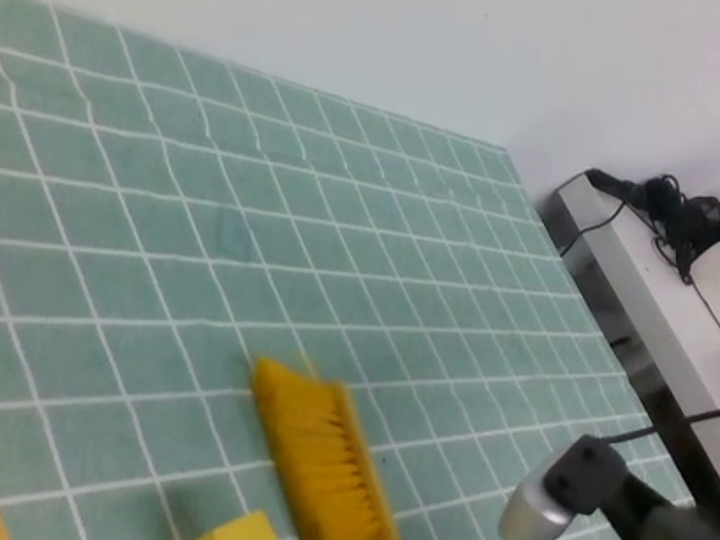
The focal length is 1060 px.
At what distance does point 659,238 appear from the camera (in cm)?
125.9

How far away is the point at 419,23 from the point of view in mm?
787

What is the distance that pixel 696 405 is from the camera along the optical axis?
1.09m

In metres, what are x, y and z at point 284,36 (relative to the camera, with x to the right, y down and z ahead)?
(-0.052, -0.160, 0.732)

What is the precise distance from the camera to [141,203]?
59.0 cm

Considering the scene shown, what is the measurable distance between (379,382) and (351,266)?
0.317 ft

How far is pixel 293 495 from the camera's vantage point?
0.53 meters

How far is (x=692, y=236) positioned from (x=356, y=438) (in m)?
0.79

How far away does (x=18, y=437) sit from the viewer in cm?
43.3

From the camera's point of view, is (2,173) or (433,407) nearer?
(2,173)

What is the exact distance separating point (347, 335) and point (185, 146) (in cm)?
15.4

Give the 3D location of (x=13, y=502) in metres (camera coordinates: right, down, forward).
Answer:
(-0.137, 0.092, 0.412)

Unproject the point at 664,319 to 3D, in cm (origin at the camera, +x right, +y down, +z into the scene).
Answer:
(31.4, 5.2, 112.0)

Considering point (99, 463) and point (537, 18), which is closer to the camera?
point (99, 463)

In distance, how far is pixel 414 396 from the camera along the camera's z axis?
67.9 centimetres

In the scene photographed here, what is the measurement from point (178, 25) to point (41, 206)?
0.649ft

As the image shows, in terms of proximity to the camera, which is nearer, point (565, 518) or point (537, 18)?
point (565, 518)

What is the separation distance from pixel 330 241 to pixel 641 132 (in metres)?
0.52

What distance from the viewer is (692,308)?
1206 mm

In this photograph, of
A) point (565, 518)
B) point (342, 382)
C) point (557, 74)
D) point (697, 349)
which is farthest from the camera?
point (697, 349)

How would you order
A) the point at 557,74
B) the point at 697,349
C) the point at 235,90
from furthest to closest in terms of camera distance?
the point at 697,349
the point at 557,74
the point at 235,90

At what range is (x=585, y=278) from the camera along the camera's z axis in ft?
3.87

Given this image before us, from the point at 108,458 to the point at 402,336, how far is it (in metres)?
0.29
